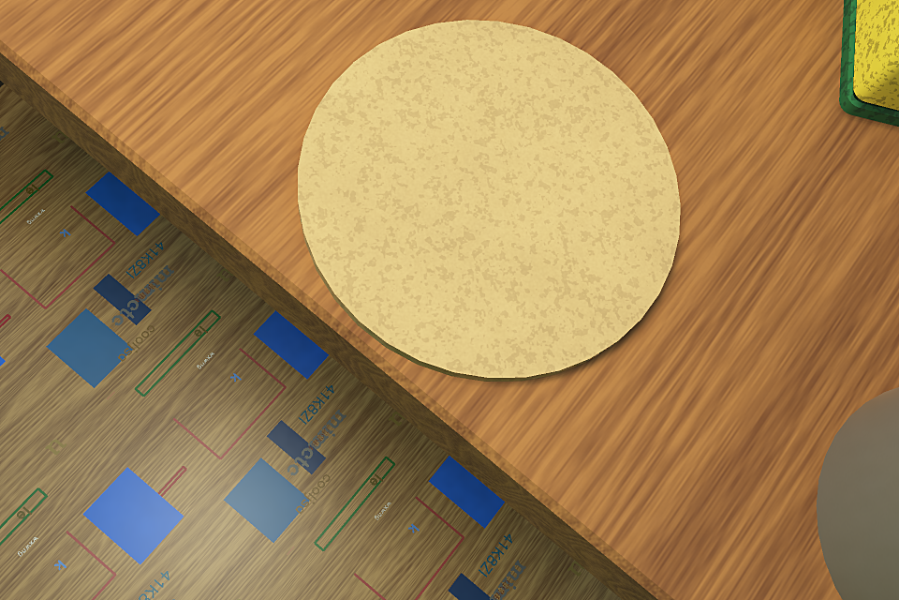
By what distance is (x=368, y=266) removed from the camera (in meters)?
0.214

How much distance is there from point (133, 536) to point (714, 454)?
0.766 m

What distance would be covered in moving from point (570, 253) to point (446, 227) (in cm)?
3.1

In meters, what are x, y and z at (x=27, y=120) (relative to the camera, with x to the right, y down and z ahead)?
(-0.452, -0.192, 0.975)

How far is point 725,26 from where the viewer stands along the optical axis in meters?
0.255

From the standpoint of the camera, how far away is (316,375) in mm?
937

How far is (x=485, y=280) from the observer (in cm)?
21.7

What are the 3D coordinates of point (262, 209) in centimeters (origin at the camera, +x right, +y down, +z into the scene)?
(-4.5, -2.2, 21.9)

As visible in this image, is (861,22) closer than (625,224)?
No

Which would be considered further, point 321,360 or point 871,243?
point 321,360

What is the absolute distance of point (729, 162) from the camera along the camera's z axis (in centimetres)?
24.2

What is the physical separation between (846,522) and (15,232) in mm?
916

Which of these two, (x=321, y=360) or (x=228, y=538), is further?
(x=321, y=360)

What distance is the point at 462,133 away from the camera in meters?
0.228

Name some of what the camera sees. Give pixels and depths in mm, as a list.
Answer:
- coaster (488, 201): 224 mm

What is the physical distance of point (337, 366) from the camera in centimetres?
94.3

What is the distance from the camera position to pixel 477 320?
0.214 meters
